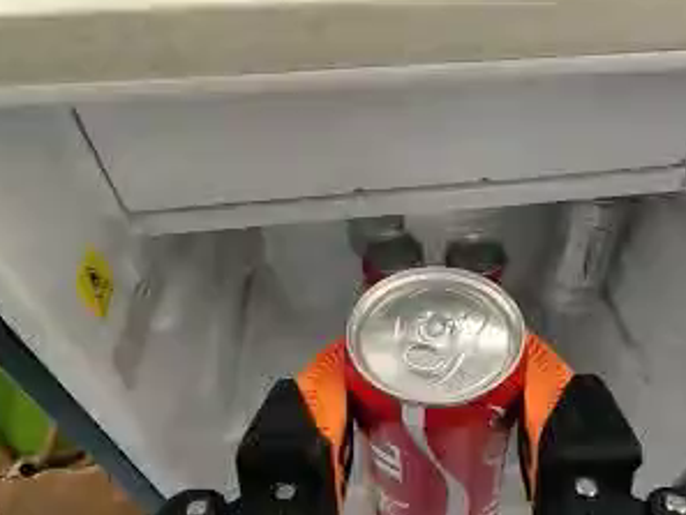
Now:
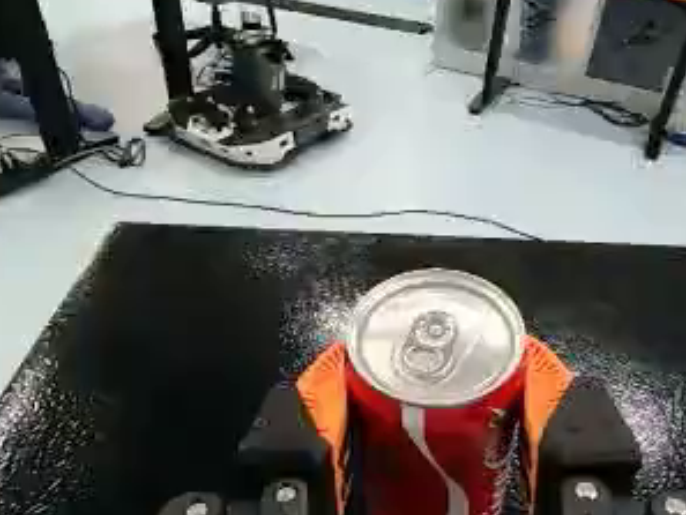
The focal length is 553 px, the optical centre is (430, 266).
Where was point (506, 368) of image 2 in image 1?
moved
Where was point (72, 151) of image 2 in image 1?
hidden
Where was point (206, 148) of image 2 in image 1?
out of view
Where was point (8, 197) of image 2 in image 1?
hidden
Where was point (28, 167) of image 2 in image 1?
hidden
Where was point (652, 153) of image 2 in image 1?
out of view
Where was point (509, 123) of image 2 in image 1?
out of view
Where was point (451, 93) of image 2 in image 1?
out of view
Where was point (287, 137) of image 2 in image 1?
out of view
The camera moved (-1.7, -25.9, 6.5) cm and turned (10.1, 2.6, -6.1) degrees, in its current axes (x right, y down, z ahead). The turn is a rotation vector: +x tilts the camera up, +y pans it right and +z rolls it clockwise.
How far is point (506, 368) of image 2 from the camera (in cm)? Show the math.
In image 1: it moved, so can't triangulate
Depth by eye ≈ 16.9 cm
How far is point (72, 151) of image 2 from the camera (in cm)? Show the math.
In image 1: hidden, so can't triangulate
Depth by eye ≈ 190.4 cm
